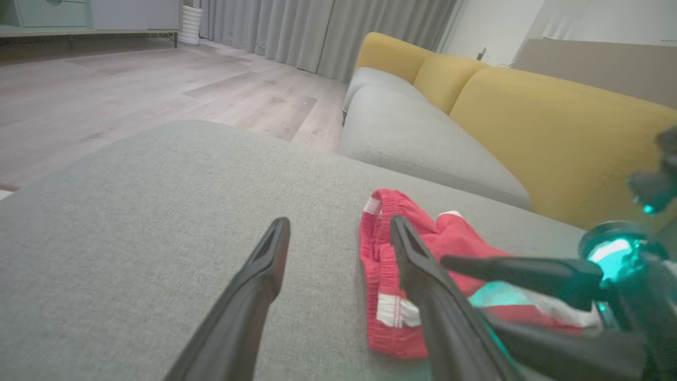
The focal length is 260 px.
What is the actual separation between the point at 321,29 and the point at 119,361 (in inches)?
156.05

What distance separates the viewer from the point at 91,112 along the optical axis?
1082mm

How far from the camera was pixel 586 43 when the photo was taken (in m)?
1.12

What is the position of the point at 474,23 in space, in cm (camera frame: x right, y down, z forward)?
(130.9, -171.1, 240.8)

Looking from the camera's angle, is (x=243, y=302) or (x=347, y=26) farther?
(x=347, y=26)

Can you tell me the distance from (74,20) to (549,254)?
2561 mm

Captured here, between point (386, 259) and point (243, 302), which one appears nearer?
point (243, 302)

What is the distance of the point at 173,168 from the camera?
31.5 cm

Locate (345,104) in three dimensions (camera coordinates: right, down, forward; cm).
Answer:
(4.9, -71.1, 188.6)

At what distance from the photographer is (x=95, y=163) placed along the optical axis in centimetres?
29.7

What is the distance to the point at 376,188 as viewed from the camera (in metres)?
0.40

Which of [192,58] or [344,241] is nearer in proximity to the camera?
[344,241]

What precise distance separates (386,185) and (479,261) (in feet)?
0.87

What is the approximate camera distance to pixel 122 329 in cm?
16.6

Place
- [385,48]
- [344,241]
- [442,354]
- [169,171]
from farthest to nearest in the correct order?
[385,48]
[169,171]
[344,241]
[442,354]

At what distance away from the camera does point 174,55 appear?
7.506 ft

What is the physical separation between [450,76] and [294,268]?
1932mm

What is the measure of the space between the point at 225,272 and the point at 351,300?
11.1 cm

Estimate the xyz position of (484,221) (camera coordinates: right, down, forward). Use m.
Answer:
(0.230, 0.032, 0.404)

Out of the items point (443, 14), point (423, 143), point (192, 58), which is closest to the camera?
point (423, 143)

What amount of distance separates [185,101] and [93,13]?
999 millimetres

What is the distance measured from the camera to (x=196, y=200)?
27.6 cm

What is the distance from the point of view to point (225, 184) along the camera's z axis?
31.0cm
